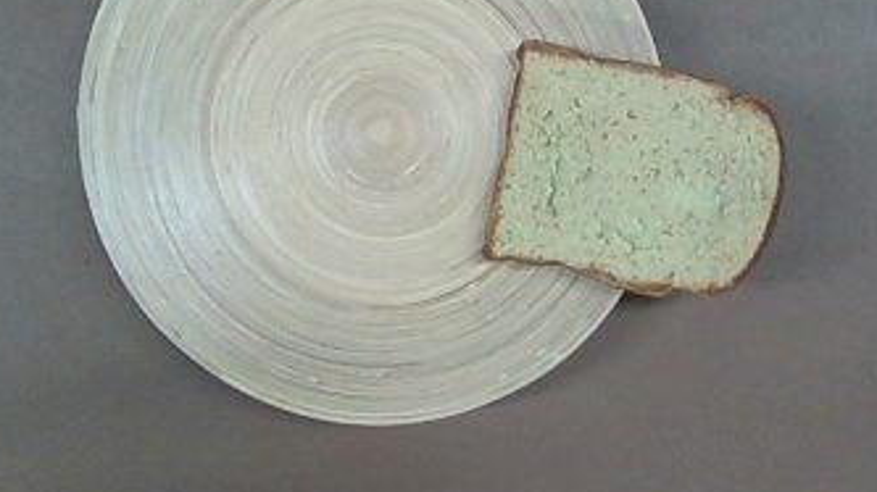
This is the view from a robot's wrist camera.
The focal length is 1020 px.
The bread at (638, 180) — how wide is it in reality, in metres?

0.141 m

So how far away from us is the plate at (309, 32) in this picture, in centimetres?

54.5 cm

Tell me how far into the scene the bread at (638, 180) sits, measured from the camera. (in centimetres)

51.0 cm

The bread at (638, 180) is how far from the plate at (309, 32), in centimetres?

19.4 cm

